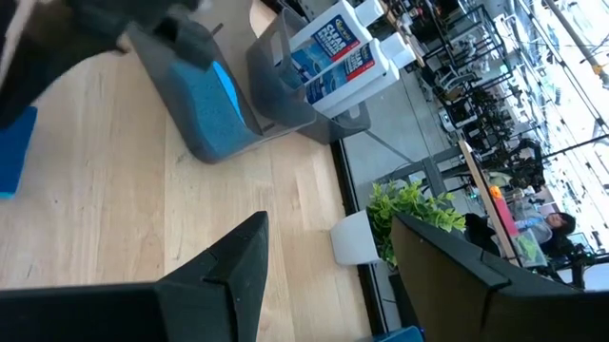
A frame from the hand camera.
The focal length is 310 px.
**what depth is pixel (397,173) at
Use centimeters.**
287.9

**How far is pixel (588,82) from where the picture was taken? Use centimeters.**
356.8

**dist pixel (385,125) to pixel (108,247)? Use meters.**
3.460

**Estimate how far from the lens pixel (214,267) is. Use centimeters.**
6.6

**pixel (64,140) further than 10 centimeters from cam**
Yes

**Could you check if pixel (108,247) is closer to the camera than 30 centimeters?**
Yes

